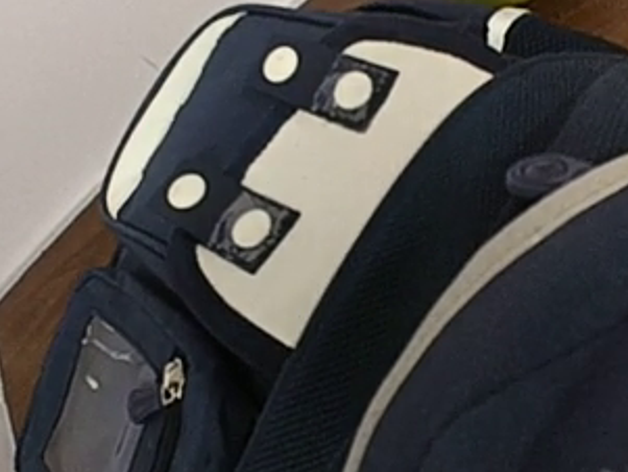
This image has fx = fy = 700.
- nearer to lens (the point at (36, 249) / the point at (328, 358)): the point at (328, 358)
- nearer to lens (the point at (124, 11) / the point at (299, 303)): the point at (299, 303)
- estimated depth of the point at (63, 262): 22.9 inches
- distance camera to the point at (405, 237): 7.5 inches
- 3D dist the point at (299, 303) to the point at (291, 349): 0.6 inches
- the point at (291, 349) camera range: 8.0 inches
